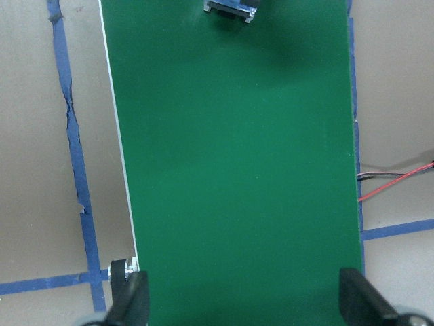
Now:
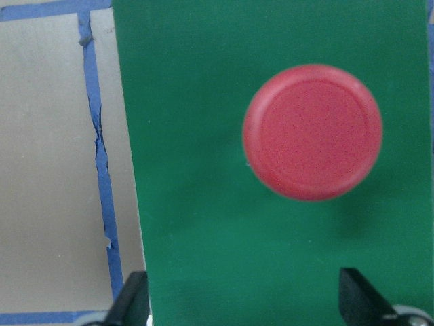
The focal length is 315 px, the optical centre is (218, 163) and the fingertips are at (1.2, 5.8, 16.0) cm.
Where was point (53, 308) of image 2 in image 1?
[26, 277]
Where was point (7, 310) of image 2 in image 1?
out of view
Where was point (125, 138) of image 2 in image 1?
[97, 110]
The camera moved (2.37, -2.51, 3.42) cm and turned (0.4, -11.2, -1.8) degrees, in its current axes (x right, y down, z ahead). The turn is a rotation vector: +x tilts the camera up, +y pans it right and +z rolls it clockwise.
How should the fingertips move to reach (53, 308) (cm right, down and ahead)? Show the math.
In image 1: (26, 277)
Lens distortion: small
Corrected for the turn = (26, 277) rotated by (-0.4, 11.2, 1.8) degrees = (99, 264)
Disparity in x = 99 - 53 = 46 px
Pixels from centre = 99 - 218 = -119 px
Depth = (focal length × move right - pixels from centre × move ahead) / disparity = (315 × 2.37 - (-119) × 3.42) / 46 = (746.55 - (-406.98)) / 46 = 1153.53 / 46 = 25.1 cm
Right of the camera = (x - centre x) × depth / focal length = (53 - 218) × 25.1 / 315 = -13.1 cm
Down from the camera = (y - centre y) × depth / focal length = (308 - 163) × 25.1 / 315 = 11.6 cm
Offset = (right, down, depth) - fingertips = (-13.1, 11.6, 25.1) - (1.2, 5.8, 16.0) = (-14.3, 5.8, 9.1) cm
Between the fingers? no
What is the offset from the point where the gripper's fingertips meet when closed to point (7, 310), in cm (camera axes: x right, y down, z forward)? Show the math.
In image 1: out of view, so can't triangulate
Depth by eye ≈ 25.9 cm
Right of the camera ≈ -17.5 cm
Down from the camera ≈ 12.2 cm
Offset = (right, down, depth) - fingertips = (-17.5, 12.2, 25.9) - (1.2, 5.8, 16.0) = (-18.7, 6.4, 9.9) cm
Between the fingers? no
